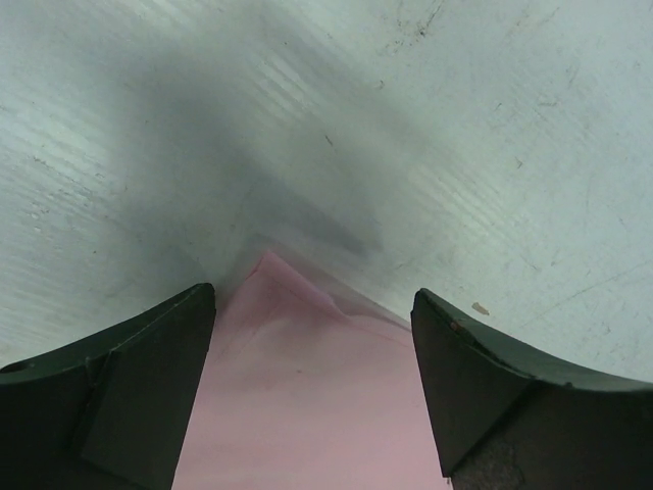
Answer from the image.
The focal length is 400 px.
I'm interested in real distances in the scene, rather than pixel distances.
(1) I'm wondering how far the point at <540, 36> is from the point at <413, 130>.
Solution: Around 54 mm, point to point.
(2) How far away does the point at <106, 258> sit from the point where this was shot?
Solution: The depth is 137 mm.
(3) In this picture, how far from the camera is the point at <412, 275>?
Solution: I'd say 171 mm.
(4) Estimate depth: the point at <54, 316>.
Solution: About 141 mm.
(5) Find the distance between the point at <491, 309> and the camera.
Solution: It's roughly 191 mm from the lens.
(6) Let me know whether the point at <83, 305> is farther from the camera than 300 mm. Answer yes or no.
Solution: No
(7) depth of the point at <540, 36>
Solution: About 139 mm from the camera.
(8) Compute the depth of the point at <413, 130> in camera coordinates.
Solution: The depth is 143 mm.
